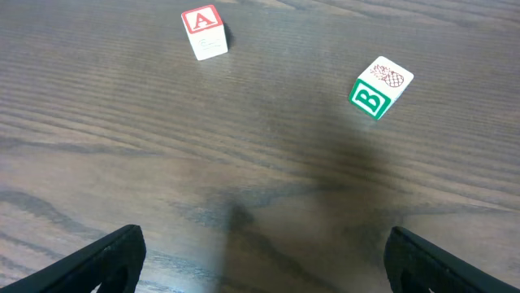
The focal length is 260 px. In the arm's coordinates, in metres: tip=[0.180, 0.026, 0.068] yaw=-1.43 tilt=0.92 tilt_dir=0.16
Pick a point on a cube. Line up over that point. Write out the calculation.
Cube: pixel (383, 80)
Where the gripper would land: (262, 257)
Gap right in the image ≈ 0.088 m
Gap up in the image ≈ 0.117 m
Image right, in the arm's axes = (cos(yaw), sin(yaw)) = (cos(-1.43), sin(-1.43)) = (0.140, -0.990)
Image up, in the arm's axes = (-sin(yaw), cos(yaw)) = (0.990, 0.140)
Move = gap right × image right + gap up × image up = 0.088 × (0.140, -0.990) + 0.117 × (0.990, 0.140) = (0.128, -0.071) m
Goal = tip + move = (0.180, 0.026) + (0.128, -0.071) = (0.308, -0.045) m
Distance to move = √(0.128² + (-0.071)²) = 0.146 m
Already lined up (within 0.02 m)? 0.146 ≥ 0.02, so no
